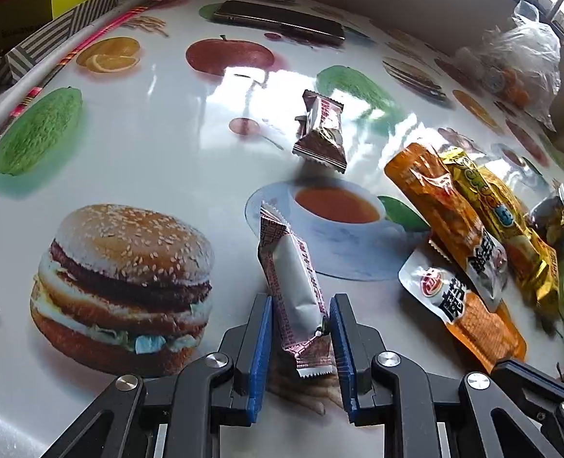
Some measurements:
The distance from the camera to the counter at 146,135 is 16.9 cm.
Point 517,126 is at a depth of 36.1 cm.
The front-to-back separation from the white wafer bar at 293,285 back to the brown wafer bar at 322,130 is 5.9 cm.
